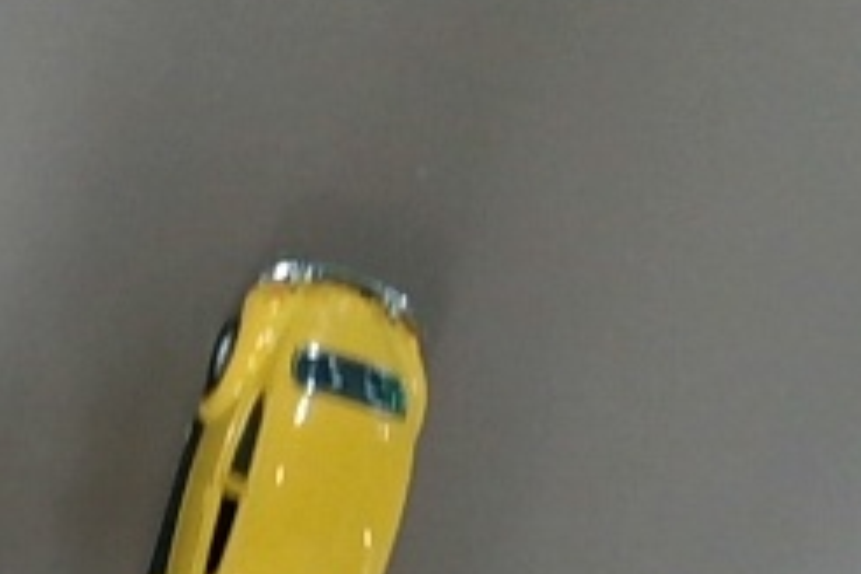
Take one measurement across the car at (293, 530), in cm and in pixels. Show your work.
Actual size ≈ 4.8 cm
Opposite edges: (172, 493), (390, 560)
Apparent size = √((390 − 172)² + (560 − 493)²) = 228 px
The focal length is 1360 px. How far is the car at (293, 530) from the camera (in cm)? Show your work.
Depth = focal length × actual size / apparent size = 1360 × 4.8 / 228 = 28.6 cm
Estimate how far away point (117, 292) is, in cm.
29.2
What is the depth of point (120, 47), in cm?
28.6
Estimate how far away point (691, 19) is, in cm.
32.2
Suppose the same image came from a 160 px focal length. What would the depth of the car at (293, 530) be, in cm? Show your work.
Depth = focal length × actual size / apparent size = 160 × 4.8 / 228 = 3.4 cm
